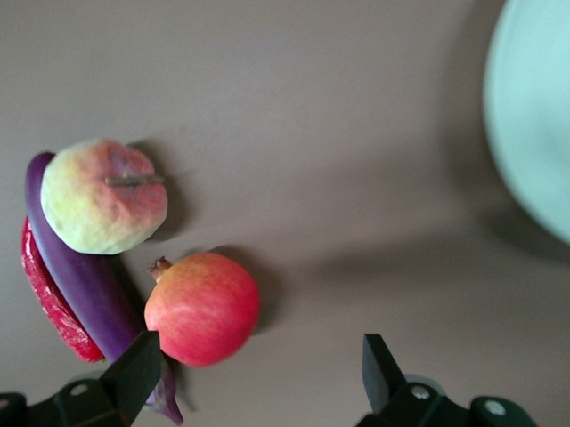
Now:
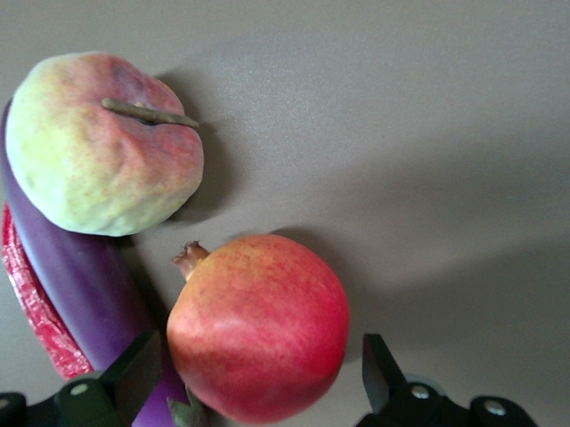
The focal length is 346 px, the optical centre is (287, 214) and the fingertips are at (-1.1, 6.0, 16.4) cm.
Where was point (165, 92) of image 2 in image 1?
[141, 161]
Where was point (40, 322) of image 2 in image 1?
[51, 309]
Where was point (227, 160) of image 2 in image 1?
[184, 200]
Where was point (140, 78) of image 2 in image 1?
[125, 155]
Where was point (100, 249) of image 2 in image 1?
[96, 259]
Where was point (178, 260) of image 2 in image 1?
[151, 269]
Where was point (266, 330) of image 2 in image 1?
[202, 312]
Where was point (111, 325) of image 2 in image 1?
[105, 311]
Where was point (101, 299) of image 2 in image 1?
[98, 293]
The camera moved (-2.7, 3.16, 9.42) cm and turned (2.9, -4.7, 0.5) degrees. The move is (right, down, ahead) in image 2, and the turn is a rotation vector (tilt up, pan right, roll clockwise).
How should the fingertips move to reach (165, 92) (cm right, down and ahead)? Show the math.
In image 1: (141, 161)
Lens distortion: small
With the camera's turn undone = (141, 161) rotated by (-2.9, 4.7, -0.5) degrees = (174, 181)
Disparity in y = 181 − 92 = 89 px
Pixels from centre = 181 − 214 = -33 px
Depth = (focal length × move down − pixels from centre × move ahead) / disparity = (346 × 3.16 − (-33) × 9.42) / 89 = (1093.36 − (-310.86)) / 89 = 1404.22 / 89 = 15.8 cm
Right of the camera = (x − centre x) × depth / focal length = (165 − 287) × 15.8 / 346 = -5.6 cm
Down from the camera = (y − centre y) × depth / focal length = (92 − 214) × 15.8 / 346 = -5.6 cm
Offset = (right, down, depth) − fingertips = (-5.6, -5.6, 15.8) − (-1.1, 6.0, 16.4) = (-4.5, -11.6, -0.6) cm
If I closed now, would that point be between the fingertips? no
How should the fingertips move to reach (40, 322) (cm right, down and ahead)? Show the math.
In image 1: (51, 309)
Lens distortion: small
With the camera's turn undone = (51, 309) rotated by (-2.9, 4.7, -0.5) degrees = (88, 325)
Disparity in x = 88 − 40 = 48 px
Pixels from centre = 88 − 287 = -199 px
Depth = (focal length × move right − pixels from centre × move ahead) / disparity = (346 × (-2.7) − (-199) × 9.42) / 48 = (-934.2 − (-1874.58)) / 48 = 940.38 / 48 = 19.6 cm
Right of the camera ≈ -14.2 cm
Down from the camera ≈ 6.2 cm
Offset = (right, down, depth) − fingertips = (-14.2, 6.2, 19.6) − (-1.1, 6.0, 16.4) = (-13.1, 0.2, 3.2) cm
If I closed now, would that point be between the fingertips? no
